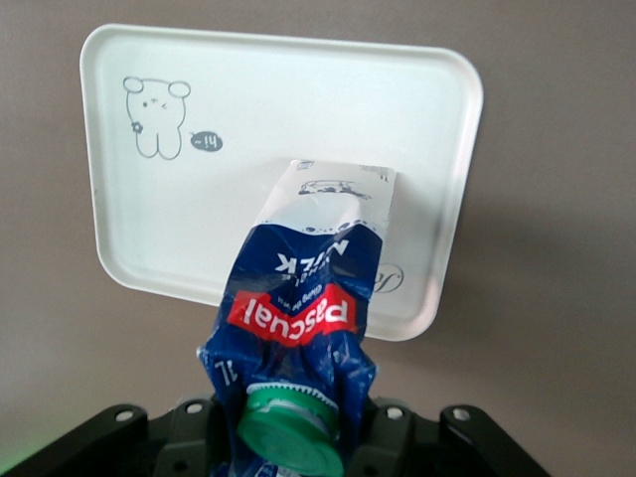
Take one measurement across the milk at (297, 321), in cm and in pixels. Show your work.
Physical size ~ 5.1 cm
Opposite edges: (218, 313), (366, 328)
Size in pixels = sqrt((366 - 218)**2 + (328 - 313)**2) = 149 px
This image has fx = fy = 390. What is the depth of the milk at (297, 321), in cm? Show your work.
Depth = focal length * physical size / size in pixels = 390 * 5.1 / 149 = 13.3 cm
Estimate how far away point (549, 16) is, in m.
0.24
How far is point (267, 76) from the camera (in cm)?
28.8
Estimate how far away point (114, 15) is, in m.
0.30
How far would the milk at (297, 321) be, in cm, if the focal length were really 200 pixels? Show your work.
Depth = focal length * physical size / size in pixels = 200 * 5.1 / 149 = 6.8 cm
